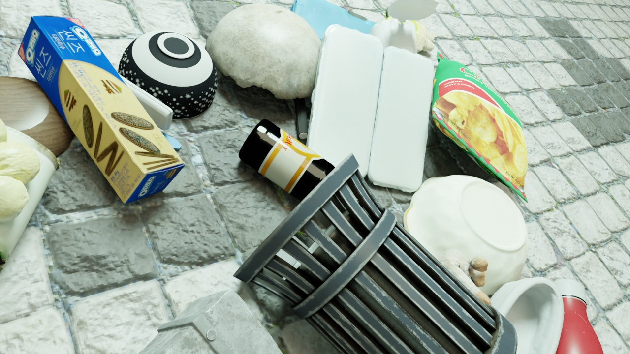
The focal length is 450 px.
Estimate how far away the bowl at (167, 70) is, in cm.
55.9
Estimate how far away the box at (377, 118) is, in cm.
62.9
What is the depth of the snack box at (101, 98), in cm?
47.0
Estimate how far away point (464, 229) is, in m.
0.598
